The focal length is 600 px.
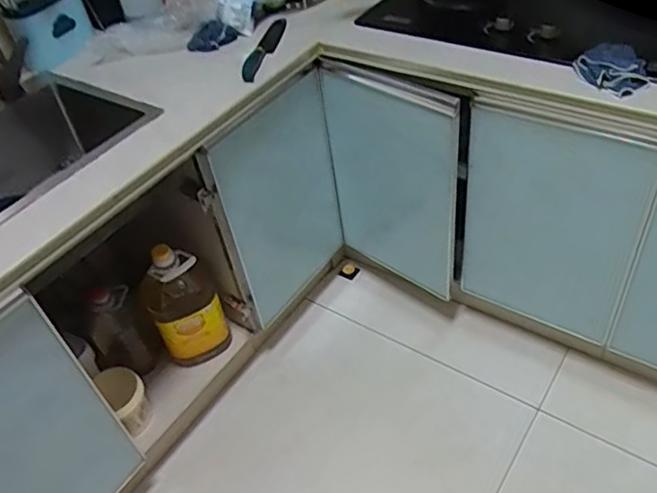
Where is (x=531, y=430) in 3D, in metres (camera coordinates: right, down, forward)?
(0.493, 0.446, 1.442)

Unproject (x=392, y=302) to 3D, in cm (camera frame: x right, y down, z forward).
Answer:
(19.2, 16.9, 179.6)

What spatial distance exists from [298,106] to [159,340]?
67.5cm

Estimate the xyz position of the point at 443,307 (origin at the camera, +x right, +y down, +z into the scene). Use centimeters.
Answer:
(34.4, 18.1, 178.3)

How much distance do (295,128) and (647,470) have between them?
3.657 feet

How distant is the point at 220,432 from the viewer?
62.83 inches

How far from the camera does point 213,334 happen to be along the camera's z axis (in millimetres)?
1495

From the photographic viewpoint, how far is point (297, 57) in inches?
49.72

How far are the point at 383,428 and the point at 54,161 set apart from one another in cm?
102.5

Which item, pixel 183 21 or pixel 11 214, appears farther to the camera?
pixel 183 21

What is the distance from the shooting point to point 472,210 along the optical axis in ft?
4.79

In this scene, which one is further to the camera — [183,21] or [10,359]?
[183,21]

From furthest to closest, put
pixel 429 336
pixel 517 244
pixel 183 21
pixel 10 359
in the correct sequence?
pixel 429 336, pixel 517 244, pixel 183 21, pixel 10 359

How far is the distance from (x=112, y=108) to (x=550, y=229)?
3.438 feet

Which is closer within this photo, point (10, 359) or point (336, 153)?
point (10, 359)

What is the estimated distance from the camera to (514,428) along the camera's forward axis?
144.5 centimetres

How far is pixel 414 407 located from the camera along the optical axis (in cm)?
153.4

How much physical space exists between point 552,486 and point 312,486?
56.5 cm

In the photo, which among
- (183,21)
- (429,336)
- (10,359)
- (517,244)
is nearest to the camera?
(10,359)

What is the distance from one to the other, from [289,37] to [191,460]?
108.1 cm

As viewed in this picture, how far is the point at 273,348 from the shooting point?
1.71m

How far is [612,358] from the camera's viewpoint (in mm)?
1535

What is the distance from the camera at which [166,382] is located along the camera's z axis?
1.49 meters
